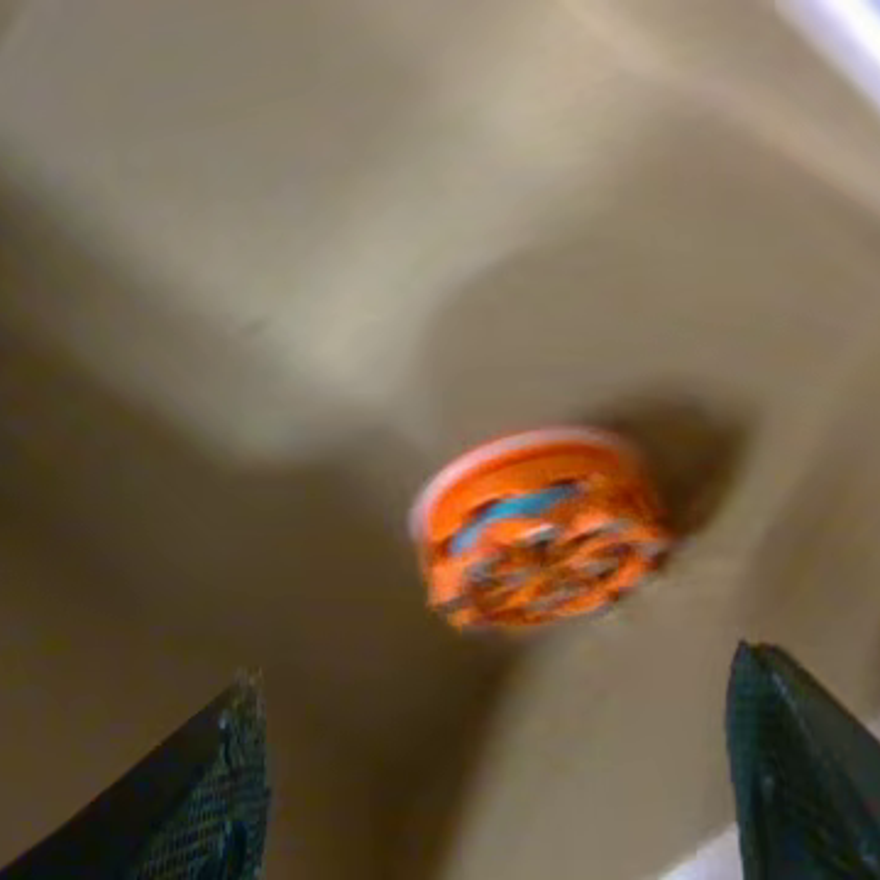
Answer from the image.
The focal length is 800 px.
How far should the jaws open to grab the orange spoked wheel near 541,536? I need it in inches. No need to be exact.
2
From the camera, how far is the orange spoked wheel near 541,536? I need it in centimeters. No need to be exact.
16
